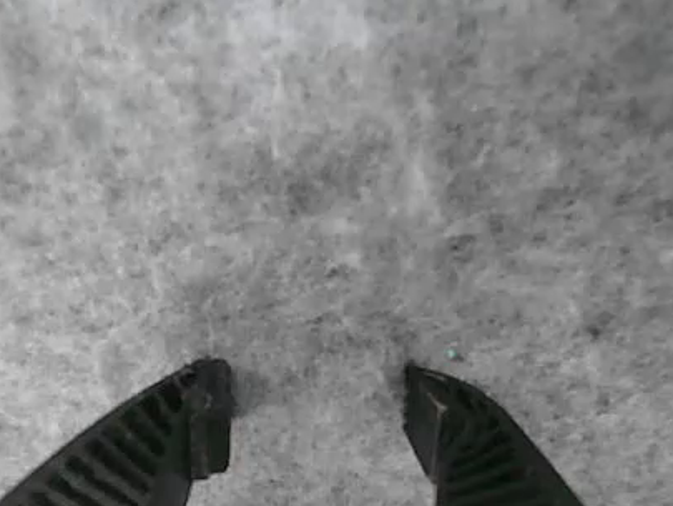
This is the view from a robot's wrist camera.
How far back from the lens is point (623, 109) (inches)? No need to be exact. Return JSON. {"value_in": 4}
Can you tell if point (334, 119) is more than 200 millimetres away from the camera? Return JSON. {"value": false}
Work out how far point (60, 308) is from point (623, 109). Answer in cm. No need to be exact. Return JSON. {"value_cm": 8}
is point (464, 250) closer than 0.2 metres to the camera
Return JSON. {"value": true}
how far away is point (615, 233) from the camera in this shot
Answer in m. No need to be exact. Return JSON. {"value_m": 0.11}
